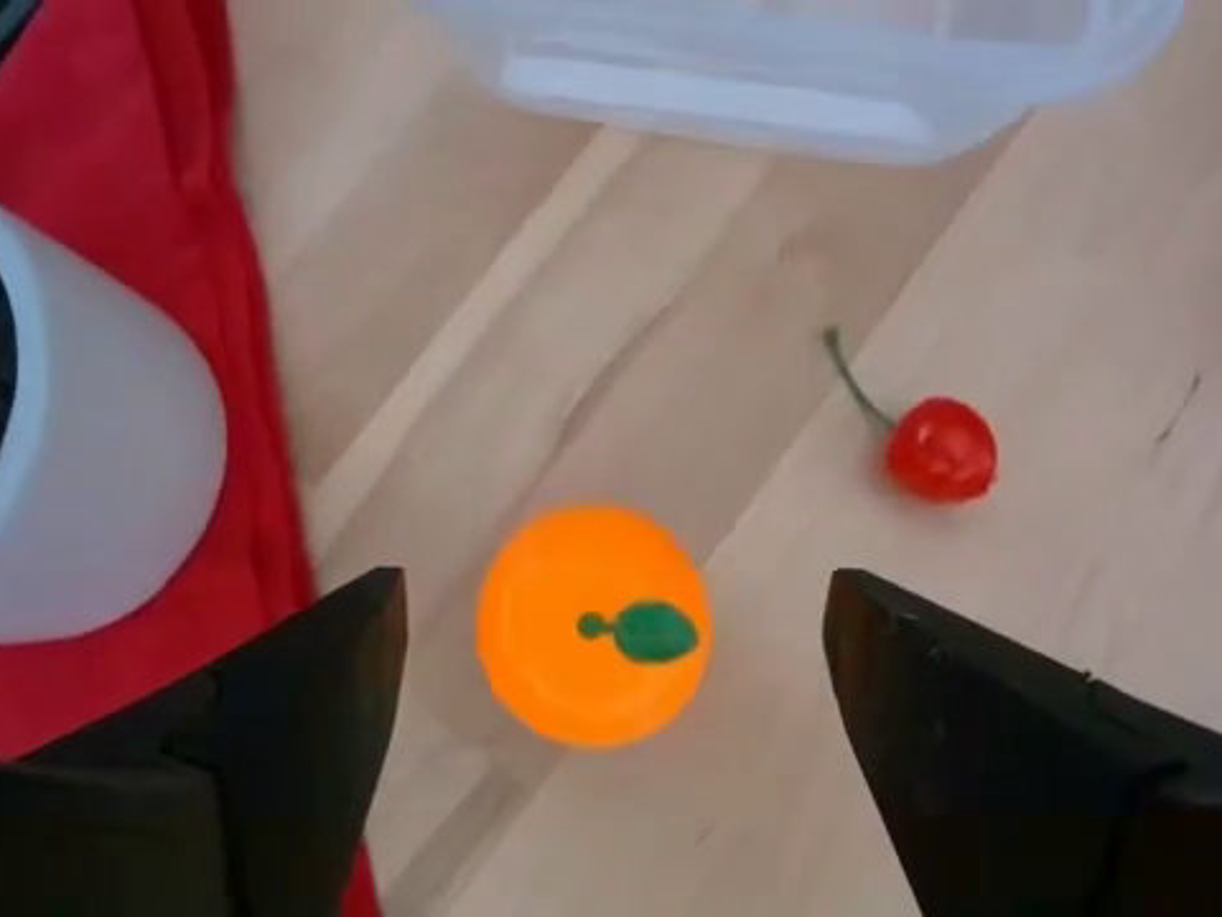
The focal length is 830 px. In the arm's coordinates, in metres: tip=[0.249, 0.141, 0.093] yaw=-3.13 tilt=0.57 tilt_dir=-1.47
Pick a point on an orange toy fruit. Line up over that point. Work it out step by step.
Orange toy fruit: at (591, 615)
Spot straight below the gripper: (609, 623)
Offset right in the image ≈ -0.004 m
Offset up in the image ≈ 0.002 m
Image right, in the arm's axes = (cos(yaw), sin(yaw)) = (cos(-3.13), sin(-3.13)) = (-1.000, -0.012)
Image up, in the arm's axes = (-sin(yaw), cos(yaw)) = (0.012, -1.000)
Move = offset right × image right + offset up × image up = -0.004 × (-1.000, -0.012) + 0.002 × (0.012, -1.000) = (0.004, -0.002) m
Target = tip + move = (0.249, 0.141) + (0.004, -0.002) = (0.253, 0.139) m
Length of the move = √(0.004² + (-0.002)²) = 0.004 m
Lined up before the move (within 0.02 m)? 0.004 < 0.02, so yes
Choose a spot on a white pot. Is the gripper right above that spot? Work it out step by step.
White pot: at (64, 546)
Spot straight below the gripper: (609, 623)
Offset right in the image ≈ -0.108 m
Offset up in the image ≈ 0.015 m
Image right, in the arm's axes = (cos(yaw), sin(yaw)) = (cos(-3.13), sin(-3.13)) = (-1.000, -0.012)
Image up, in the arm's axes = (-sin(yaw), cos(yaw)) = (0.012, -1.000)
Move = offset right × image right + offset up × image up = -0.108 × (-1.000, -0.012) + 0.015 × (0.012, -1.000) = (0.108, -0.014) m
Target = tip + move = (0.249, 0.141) + (0.108, -0.014) = (0.357, 0.127) m
Length of the move = √(0.108² + (-0.014)²) = 0.109 m
Lined up (within 0.02 m)? 0.109 ≥ 0.02, so no
